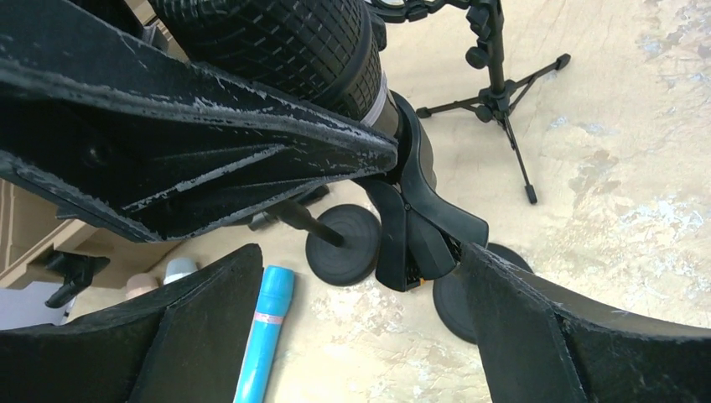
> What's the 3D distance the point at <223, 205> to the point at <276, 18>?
6.1 centimetres.
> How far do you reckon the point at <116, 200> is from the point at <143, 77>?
4.2 centimetres.
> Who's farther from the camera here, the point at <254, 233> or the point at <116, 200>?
The point at <254, 233>.
